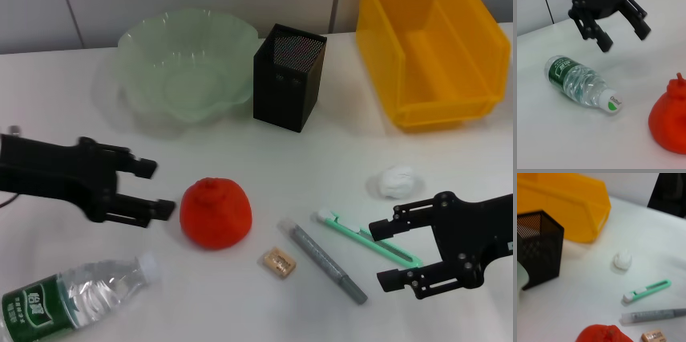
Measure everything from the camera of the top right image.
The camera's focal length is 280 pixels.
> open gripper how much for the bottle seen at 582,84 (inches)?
2.4
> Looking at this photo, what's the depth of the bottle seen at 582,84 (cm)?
44.5
